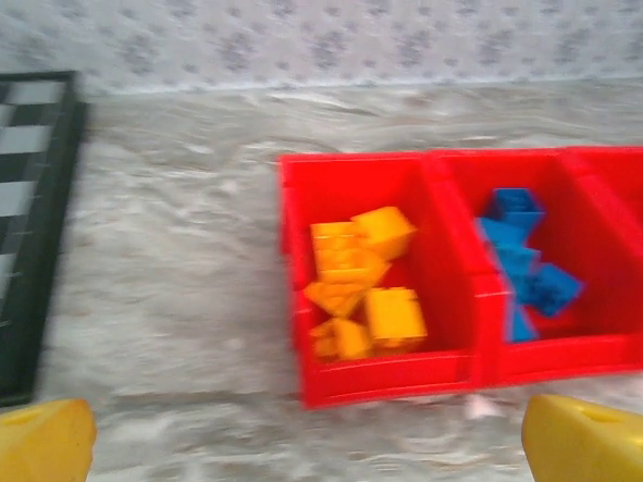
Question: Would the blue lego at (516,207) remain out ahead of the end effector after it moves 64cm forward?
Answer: no

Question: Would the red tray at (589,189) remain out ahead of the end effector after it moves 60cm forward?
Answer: no

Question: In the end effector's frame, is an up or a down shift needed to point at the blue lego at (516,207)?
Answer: down

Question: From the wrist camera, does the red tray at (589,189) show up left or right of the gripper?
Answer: right

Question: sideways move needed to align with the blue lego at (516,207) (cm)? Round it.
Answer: right 18

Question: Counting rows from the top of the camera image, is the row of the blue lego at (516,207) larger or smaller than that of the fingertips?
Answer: smaller

